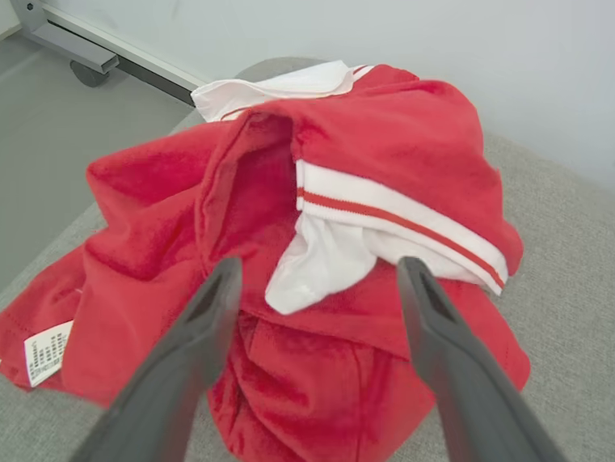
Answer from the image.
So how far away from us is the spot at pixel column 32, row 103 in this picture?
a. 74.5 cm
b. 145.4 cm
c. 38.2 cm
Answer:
a. 74.5 cm
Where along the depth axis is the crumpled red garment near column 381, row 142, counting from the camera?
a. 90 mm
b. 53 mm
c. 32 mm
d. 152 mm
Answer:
d. 152 mm
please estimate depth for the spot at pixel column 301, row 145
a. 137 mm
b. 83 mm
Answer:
a. 137 mm
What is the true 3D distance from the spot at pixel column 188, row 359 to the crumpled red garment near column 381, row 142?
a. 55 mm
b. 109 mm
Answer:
b. 109 mm
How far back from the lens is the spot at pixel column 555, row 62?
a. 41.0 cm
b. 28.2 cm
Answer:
a. 41.0 cm
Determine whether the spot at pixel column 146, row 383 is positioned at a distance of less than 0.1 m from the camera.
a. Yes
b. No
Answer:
a. Yes
